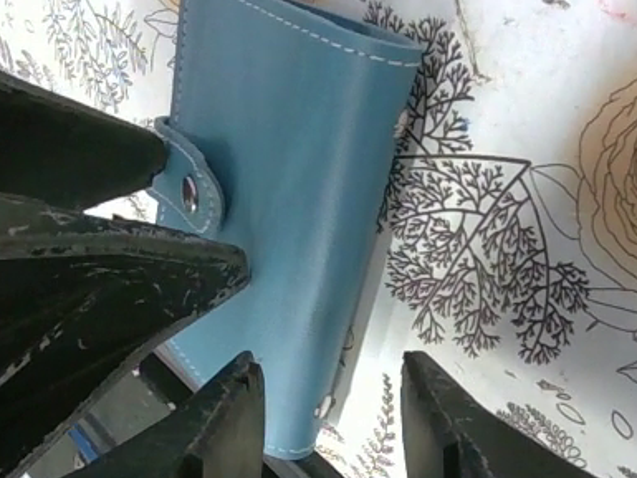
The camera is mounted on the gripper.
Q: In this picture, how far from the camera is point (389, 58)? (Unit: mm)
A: 140 mm.
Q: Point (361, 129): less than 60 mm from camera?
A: nope
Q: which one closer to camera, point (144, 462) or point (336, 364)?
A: Should be point (144, 462).
